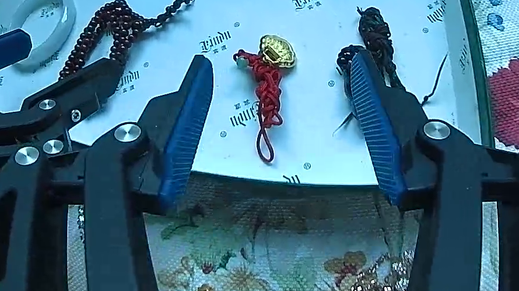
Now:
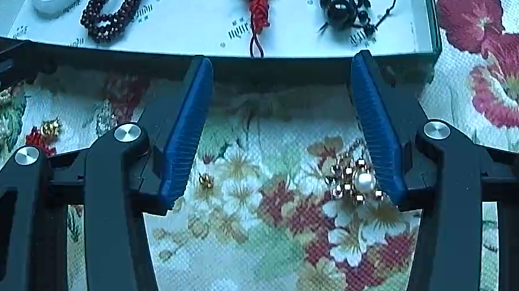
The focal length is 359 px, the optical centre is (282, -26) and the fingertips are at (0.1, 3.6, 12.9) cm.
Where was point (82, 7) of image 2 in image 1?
[60, 63]
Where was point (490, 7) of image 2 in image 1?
out of view
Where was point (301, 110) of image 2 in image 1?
[317, 221]
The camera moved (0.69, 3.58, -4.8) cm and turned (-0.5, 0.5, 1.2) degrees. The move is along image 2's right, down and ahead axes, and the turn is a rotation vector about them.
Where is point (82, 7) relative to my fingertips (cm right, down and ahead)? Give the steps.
Match in image 1: (60, 63)
Lens distortion: too large to triangulate
Estimated depth ≈ 25.0 cm
Right of the camera ≈ -15.7 cm
Down from the camera ≈ 2.6 cm
From the fingertips = (right, down, depth) - fingertips = (-15.7, 2.6, 25.0) - (0.1, 3.6, 12.9) = (-15.8, -1.0, 12.1) cm
Between the fingers? no
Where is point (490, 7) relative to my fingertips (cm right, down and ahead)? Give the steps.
Match in image 1: out of view, so can't triangulate
Estimated depth ≈ 19.9 cm
Right of the camera ≈ 13.1 cm
Down from the camera ≈ 2.0 cm
From the fingertips = (right, down, depth) - fingertips = (13.1, 2.0, 19.9) - (0.1, 3.6, 12.9) = (13.0, -1.6, 7.0) cm
Between the fingers? no
